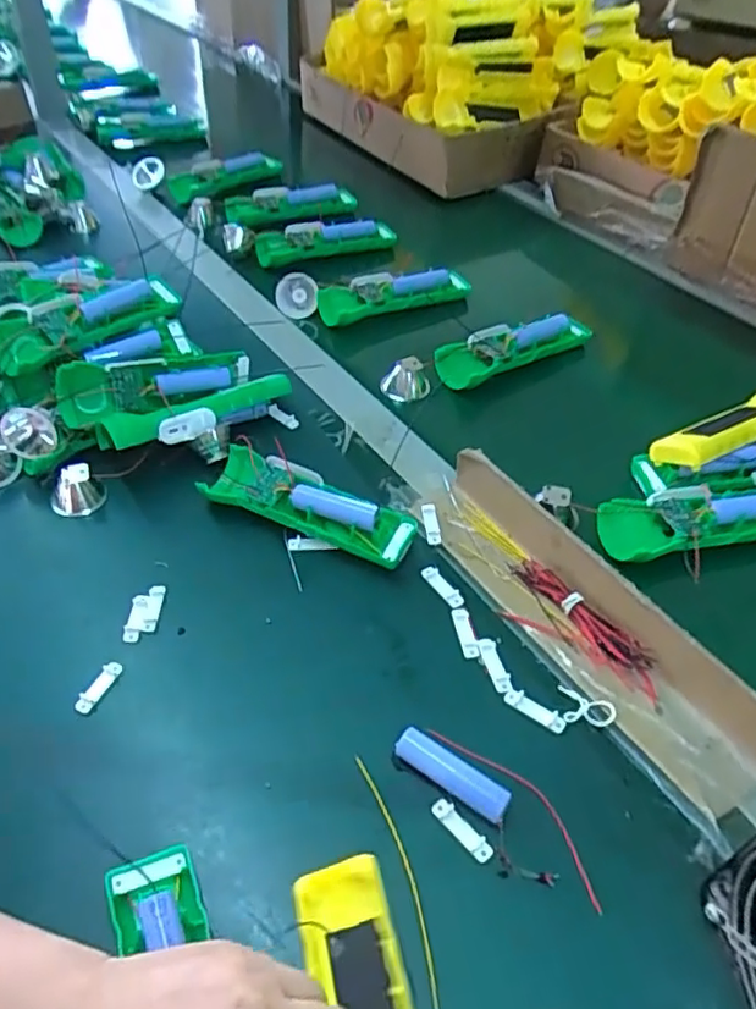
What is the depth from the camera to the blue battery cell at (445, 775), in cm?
40.3
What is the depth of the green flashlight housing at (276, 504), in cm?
53.9
